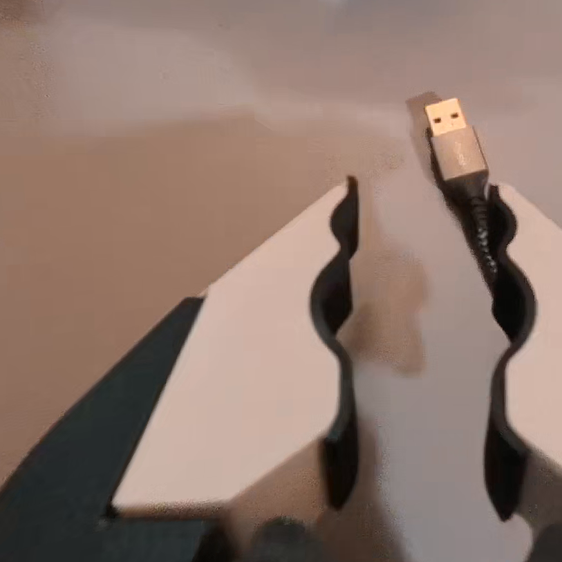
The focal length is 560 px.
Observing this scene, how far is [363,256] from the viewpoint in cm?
17.8

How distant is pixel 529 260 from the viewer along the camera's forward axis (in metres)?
0.094

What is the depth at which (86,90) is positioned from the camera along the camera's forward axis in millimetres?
215

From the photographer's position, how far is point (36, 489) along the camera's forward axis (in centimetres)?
7.6

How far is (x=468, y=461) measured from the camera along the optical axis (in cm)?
15.5

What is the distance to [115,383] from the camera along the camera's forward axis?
0.088 meters

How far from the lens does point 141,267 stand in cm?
19.3

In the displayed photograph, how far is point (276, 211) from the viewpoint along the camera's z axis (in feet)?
0.618

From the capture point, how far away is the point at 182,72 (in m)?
0.210
